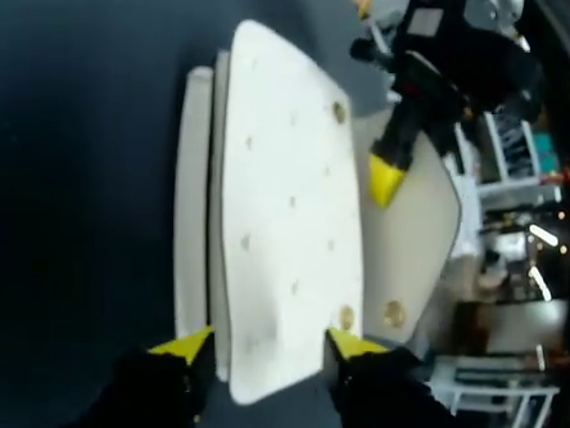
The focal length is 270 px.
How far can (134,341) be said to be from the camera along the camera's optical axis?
122 mm

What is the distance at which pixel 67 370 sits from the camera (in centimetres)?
9.0

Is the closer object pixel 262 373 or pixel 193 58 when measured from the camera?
pixel 262 373

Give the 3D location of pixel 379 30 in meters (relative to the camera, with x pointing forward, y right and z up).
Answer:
(2.986, 1.326, 2.533)

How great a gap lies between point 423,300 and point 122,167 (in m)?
0.20

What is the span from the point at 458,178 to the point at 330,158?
1654 mm

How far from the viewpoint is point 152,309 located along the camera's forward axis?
0.13 m

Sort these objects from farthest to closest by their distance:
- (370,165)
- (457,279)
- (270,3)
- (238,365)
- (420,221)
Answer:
(457,279) → (270,3) → (370,165) → (420,221) → (238,365)

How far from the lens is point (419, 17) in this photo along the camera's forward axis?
0.457 feet

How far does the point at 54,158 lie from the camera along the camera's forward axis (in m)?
0.10

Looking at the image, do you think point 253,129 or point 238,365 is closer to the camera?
point 238,365

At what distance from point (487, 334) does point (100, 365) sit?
546.0 cm

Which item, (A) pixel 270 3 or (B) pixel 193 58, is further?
(A) pixel 270 3

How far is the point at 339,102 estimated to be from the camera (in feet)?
0.66

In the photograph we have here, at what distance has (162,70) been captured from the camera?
15.6 centimetres

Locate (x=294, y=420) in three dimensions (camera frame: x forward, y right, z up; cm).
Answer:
(19.4, 1.2, -18.5)

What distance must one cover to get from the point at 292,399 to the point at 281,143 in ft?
0.67

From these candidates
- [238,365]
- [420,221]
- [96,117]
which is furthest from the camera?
[420,221]

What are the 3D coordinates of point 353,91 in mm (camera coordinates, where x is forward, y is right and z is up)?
(356, 99, 175)

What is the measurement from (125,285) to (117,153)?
0.07 m

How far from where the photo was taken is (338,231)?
0.17 m

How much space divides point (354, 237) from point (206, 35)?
0.657ft

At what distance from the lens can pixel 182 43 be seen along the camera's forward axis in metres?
0.17
